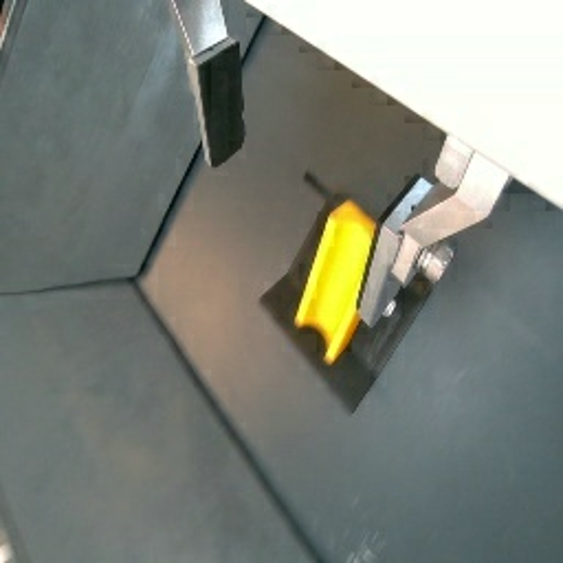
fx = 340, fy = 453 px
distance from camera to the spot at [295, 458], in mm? 361 mm
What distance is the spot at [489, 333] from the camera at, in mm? 290 mm
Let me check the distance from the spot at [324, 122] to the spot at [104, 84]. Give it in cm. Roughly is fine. 25 cm
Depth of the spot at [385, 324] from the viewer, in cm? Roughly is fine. 32 cm
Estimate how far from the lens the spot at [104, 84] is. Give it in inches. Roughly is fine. 15 in
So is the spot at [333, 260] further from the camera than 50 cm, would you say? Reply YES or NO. NO
